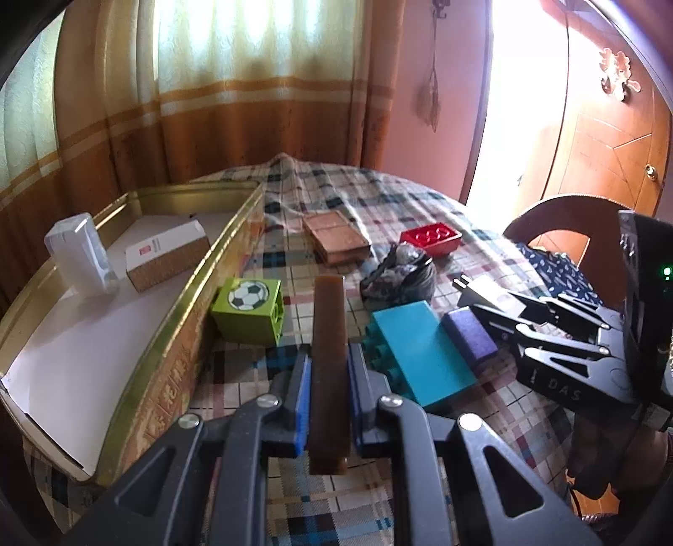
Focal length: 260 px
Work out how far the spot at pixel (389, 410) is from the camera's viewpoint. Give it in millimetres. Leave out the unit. 73
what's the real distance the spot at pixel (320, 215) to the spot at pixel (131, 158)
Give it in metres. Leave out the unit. 0.646
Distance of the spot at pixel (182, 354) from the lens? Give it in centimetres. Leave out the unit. 11.5
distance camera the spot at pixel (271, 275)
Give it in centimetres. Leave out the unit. 21.5
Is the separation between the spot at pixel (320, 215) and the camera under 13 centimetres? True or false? false
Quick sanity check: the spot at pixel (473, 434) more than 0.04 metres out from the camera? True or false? true
